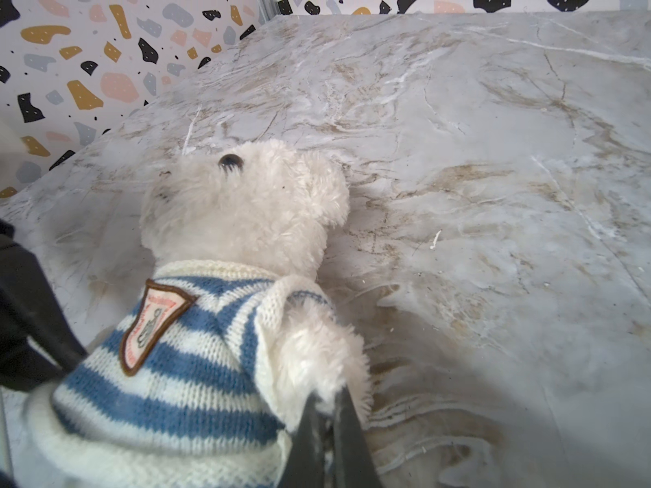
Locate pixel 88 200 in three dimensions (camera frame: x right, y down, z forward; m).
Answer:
(-0.335, -0.058, 0.391)

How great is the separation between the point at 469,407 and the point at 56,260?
43.9 cm

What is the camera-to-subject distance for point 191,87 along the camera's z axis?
54.0 cm

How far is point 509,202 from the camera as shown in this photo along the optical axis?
217 millimetres

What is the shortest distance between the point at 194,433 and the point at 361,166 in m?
0.249

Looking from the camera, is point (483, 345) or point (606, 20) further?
point (606, 20)

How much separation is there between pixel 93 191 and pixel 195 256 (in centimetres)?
37.9

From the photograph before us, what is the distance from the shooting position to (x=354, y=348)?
10.0 cm

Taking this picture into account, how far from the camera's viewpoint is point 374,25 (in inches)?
19.29

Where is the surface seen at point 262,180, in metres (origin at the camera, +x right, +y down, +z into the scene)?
(-0.041, -0.038, 0.178)

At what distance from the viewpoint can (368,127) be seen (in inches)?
12.61

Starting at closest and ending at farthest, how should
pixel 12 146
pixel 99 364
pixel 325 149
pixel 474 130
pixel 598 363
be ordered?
pixel 99 364 → pixel 598 363 → pixel 474 130 → pixel 325 149 → pixel 12 146

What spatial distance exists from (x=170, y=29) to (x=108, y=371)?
71.5 centimetres

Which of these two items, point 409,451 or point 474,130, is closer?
point 409,451

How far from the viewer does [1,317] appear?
12.4 centimetres

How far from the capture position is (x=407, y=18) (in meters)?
0.470

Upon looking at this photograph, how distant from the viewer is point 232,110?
0.437 meters
